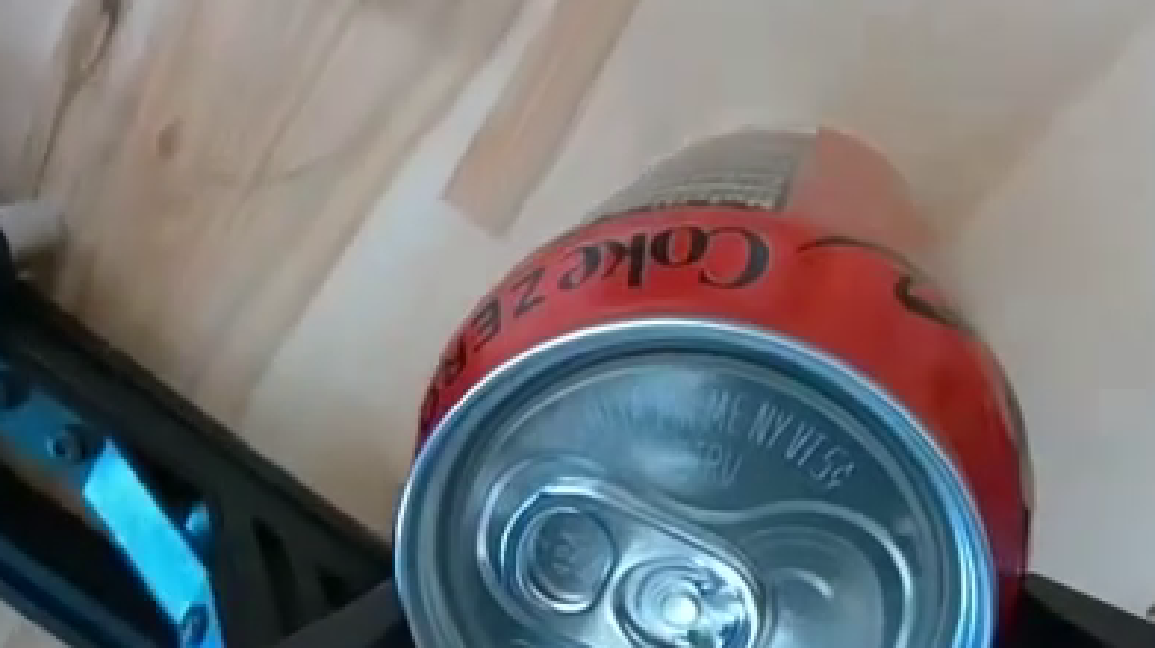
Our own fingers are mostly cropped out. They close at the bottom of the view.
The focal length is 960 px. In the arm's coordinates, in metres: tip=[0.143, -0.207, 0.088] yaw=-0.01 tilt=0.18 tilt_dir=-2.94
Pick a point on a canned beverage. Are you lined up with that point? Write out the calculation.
Canned beverage: at (717, 505)
Spot straight below the gripper: (722, 623)
Gap right in the picture ≈ 0.001 m
Gap up in the picture ≈ 0.024 m
Picture right, in the arm's axes = (cos(yaw), sin(yaw)) = (cos(-0.01), sin(-0.01)) = (1.000, -0.010)
Picture up, in the arm's axes = (-sin(yaw), cos(yaw)) = (0.010, 1.000)
Move = gap right * picture right + gap up * picture up = 0.001 * (1.000, -0.010) + 0.024 * (0.010, 1.000) = (0.001, 0.024) m
Goal = tip + move = (0.143, -0.207) + (0.001, 0.024) = (0.144, -0.183) m
Distance to move = sqrt(0.001^2 + 0.024^2) = 0.024 m
Lined up (within 0.02 m)? 0.024 >= 0.02, so no
